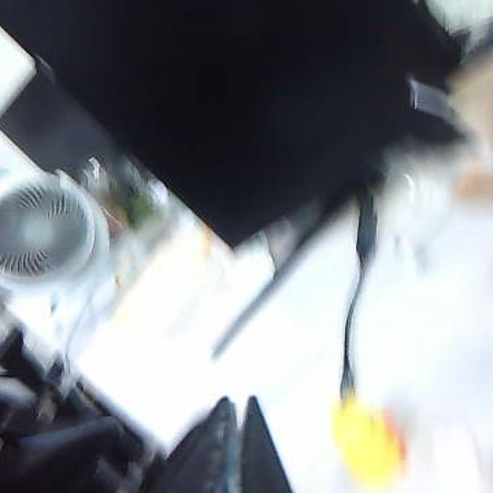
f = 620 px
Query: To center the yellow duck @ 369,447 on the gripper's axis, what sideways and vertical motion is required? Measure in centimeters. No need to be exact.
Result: right by 5 cm / down by 27 cm
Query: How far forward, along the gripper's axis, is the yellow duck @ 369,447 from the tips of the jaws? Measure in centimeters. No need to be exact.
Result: 17 cm
